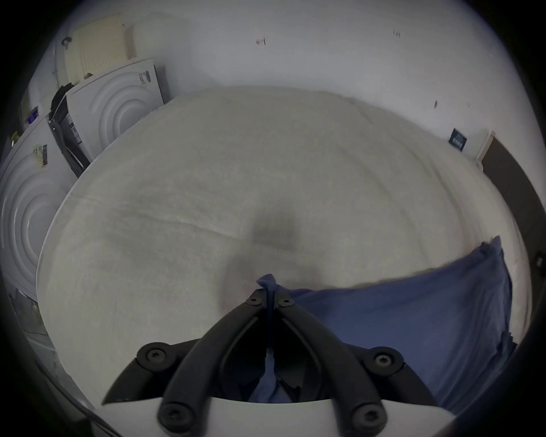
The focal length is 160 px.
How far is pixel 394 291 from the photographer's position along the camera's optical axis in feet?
0.394

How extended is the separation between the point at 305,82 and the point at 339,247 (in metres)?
0.848

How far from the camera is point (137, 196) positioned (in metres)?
0.183

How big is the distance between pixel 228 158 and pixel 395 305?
0.275 metres

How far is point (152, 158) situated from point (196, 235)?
0.218 metres

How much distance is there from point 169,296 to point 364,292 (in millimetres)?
178

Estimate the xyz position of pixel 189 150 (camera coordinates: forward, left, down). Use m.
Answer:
(0.237, 0.142, -0.117)

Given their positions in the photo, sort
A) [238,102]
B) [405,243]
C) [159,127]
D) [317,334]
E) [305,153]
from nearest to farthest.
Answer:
[317,334] < [405,243] < [305,153] < [159,127] < [238,102]

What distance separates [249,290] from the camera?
0.124m

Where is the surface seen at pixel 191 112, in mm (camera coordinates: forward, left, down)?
(373, 244, -319)

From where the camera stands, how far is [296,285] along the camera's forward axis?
128 mm

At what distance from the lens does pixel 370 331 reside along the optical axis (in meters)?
0.105

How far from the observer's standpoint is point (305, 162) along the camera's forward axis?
0.705 ft

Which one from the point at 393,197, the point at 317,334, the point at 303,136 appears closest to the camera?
the point at 317,334

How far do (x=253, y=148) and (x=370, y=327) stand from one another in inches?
10.62

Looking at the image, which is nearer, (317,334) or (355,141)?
(317,334)

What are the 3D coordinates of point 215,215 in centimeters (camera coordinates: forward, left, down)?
(16.4, 6.2, -0.4)

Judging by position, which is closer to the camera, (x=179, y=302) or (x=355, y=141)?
(x=179, y=302)

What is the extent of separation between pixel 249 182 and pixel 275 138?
0.369 ft

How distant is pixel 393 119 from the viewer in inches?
17.56

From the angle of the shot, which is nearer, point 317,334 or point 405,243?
point 317,334

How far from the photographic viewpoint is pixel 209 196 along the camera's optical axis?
179 mm

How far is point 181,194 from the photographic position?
18.2cm
